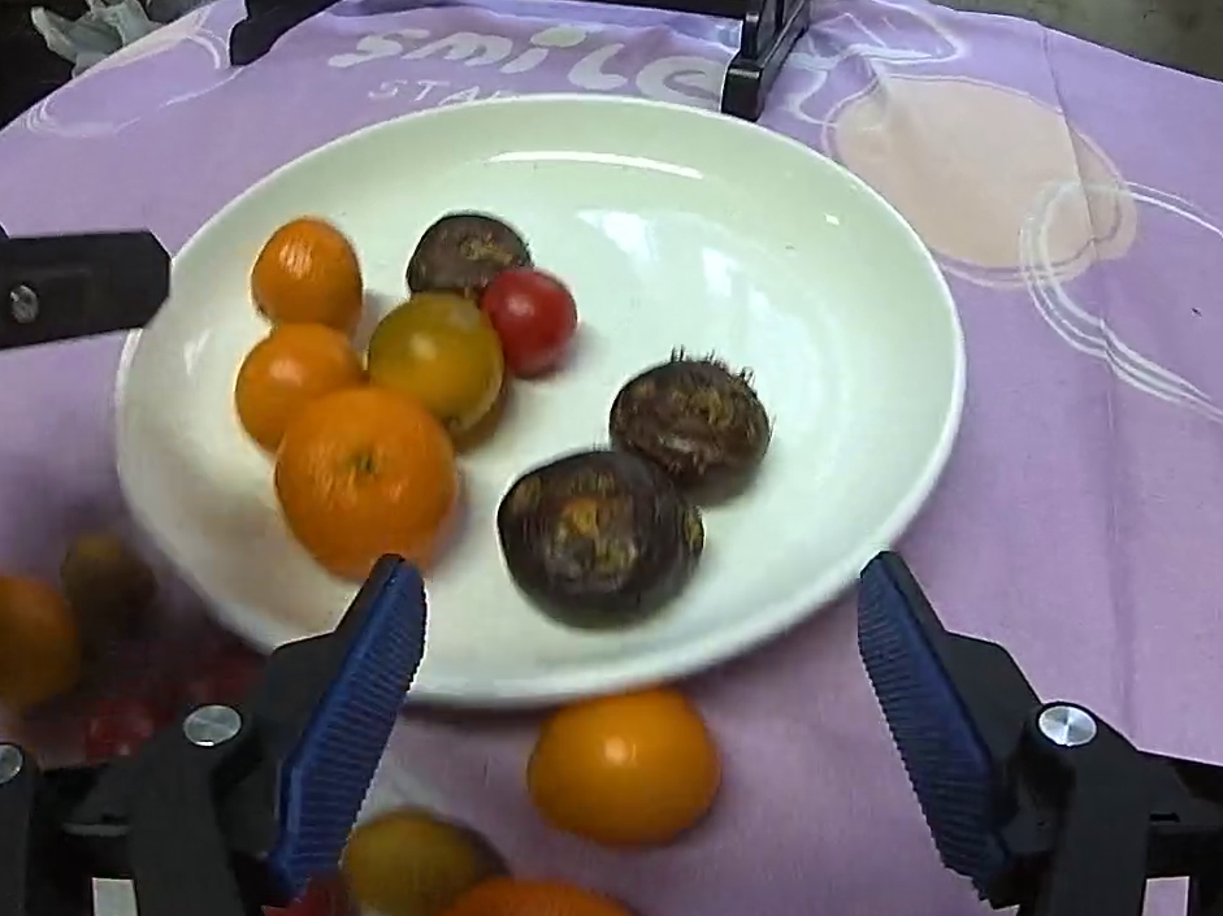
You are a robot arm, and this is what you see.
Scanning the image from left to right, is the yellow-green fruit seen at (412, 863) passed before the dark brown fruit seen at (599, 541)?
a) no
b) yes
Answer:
b) yes
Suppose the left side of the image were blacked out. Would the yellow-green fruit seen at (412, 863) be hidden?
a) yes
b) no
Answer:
a) yes
